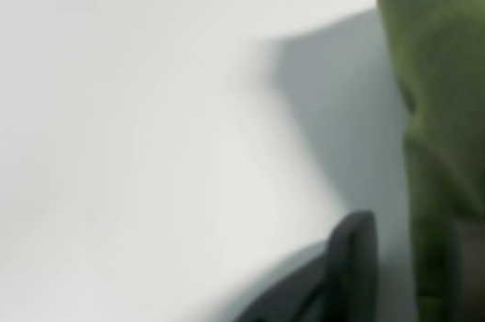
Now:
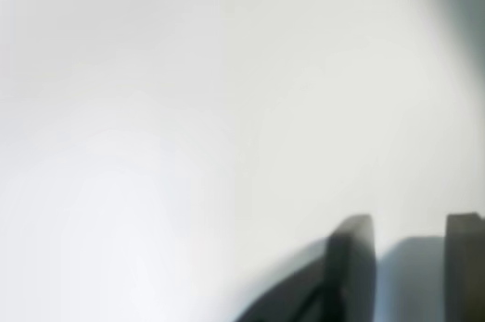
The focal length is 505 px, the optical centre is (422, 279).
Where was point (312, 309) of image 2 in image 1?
on the gripper
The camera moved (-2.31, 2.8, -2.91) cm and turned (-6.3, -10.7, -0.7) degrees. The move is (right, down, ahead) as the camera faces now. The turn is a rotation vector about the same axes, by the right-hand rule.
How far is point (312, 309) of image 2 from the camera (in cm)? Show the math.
Match in image 1: it moves with the camera, so can't triangulate
Depth by eye ~ 8.7 cm
